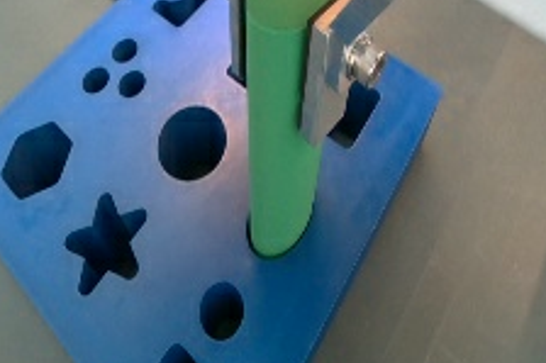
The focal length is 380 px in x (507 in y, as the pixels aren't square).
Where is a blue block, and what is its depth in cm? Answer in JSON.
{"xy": [125, 230], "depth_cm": 22.8}
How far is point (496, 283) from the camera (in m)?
0.24
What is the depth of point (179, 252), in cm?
20.8
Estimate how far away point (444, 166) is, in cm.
28.1
